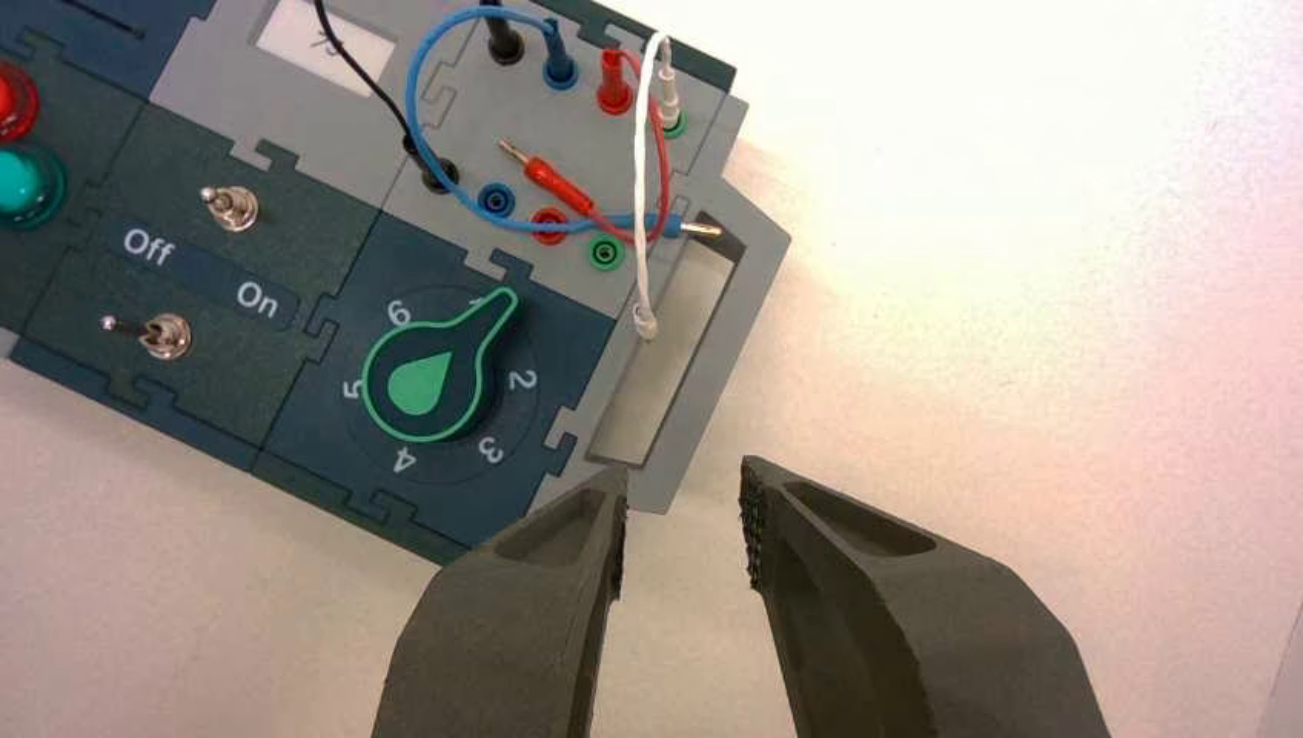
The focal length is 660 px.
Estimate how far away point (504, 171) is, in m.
0.248
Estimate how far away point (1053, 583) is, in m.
0.329
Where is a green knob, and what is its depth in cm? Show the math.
Location: (427, 377)
Opposite edges: (430, 322), (471, 427)
Size in the image = √((471 - 430)² + (427 - 322)²) = 113 px
Actual size ≈ 3.8 cm
Distance from the camera = focal length · actual size / size in the image = 660 · 3.8 / 113 = 22.2 cm
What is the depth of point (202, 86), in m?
0.247
